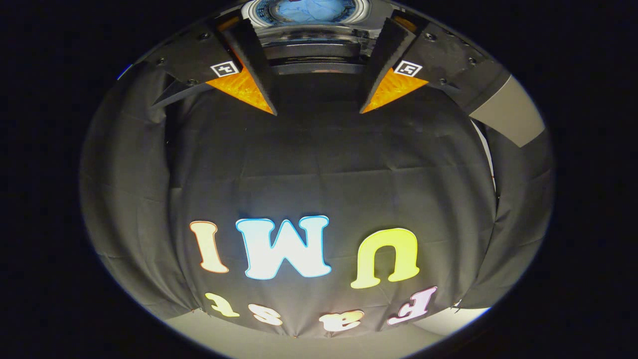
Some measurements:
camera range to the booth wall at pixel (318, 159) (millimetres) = 626
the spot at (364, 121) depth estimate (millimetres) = 665
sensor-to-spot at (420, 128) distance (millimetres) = 633
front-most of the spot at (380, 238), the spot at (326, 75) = spot at (380, 238)
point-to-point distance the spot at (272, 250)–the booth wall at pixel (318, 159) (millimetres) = 444
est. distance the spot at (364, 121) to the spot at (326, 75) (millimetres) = 375
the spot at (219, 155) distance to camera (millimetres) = 610
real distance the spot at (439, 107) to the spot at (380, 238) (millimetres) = 817
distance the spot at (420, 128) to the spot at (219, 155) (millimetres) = 923
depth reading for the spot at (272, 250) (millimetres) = 544
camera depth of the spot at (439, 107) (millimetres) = 616
